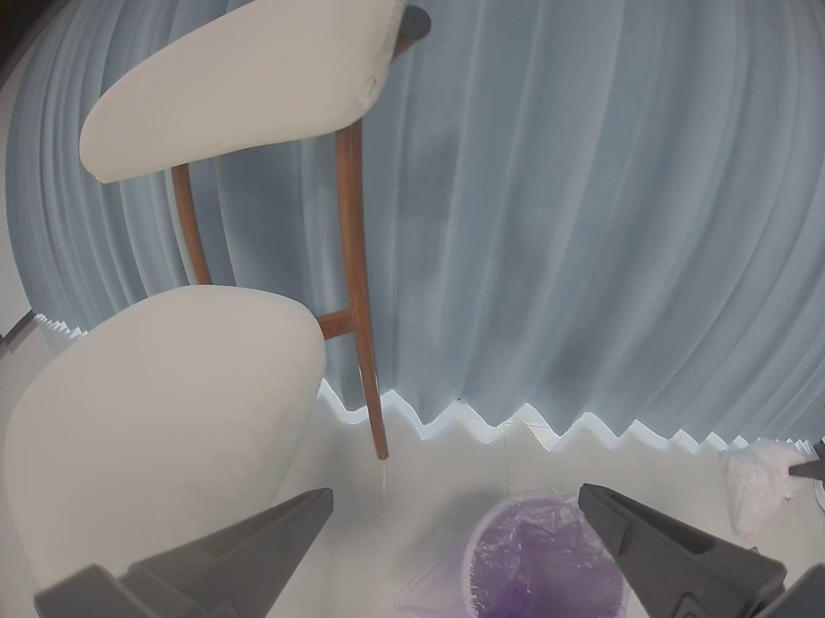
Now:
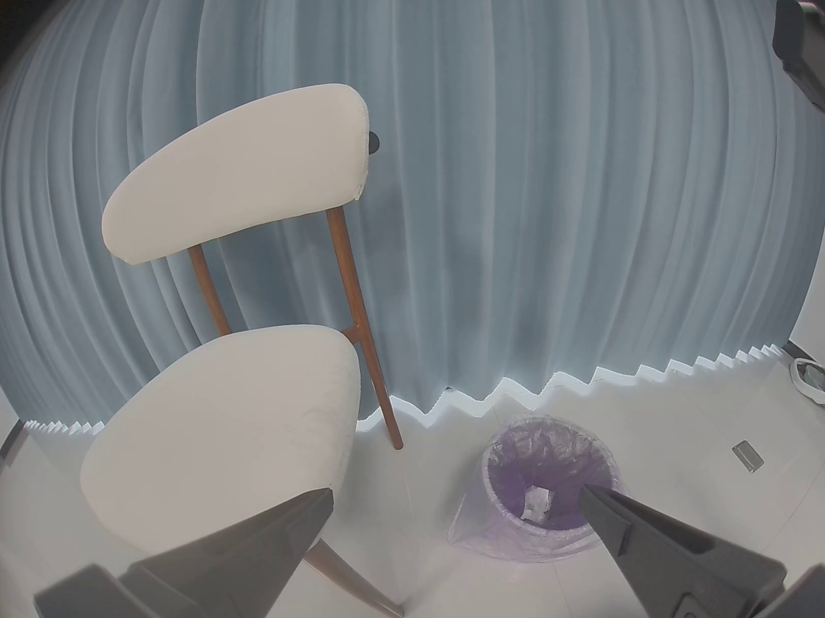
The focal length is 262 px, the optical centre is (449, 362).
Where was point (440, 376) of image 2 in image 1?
[454, 385]
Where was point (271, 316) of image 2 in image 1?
[267, 272]
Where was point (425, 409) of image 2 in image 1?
[425, 419]
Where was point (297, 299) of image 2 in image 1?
[304, 257]
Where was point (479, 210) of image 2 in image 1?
[560, 194]
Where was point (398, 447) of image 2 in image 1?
[381, 456]
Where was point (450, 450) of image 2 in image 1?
[441, 477]
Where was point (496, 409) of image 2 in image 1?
[508, 438]
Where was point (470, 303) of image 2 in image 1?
[514, 312]
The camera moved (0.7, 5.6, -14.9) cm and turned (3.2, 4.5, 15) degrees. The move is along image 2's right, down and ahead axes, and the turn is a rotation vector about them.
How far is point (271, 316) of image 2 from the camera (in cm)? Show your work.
In image 1: (267, 272)
Lens distortion: too large to triangulate
Depth by eye: about 56.6 cm
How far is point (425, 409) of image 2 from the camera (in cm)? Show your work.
In image 1: (425, 419)
Lens distortion: small
Corrected for the turn = (425, 419) rotated by (-3.2, -4.5, -15) degrees = (422, 442)
Parallax in y = 442 - 409 = 33 px
Pixels from centre = 442 - 362 = 80 px
Depth = (focal length * move down - pixels from centre * move ahead) / parallax = (262 * 5.6 - 80 * (-14.9)) / 33 = (1467.2 - (-1192)) / 33 = 2659.2 / 33 = 80.6 cm
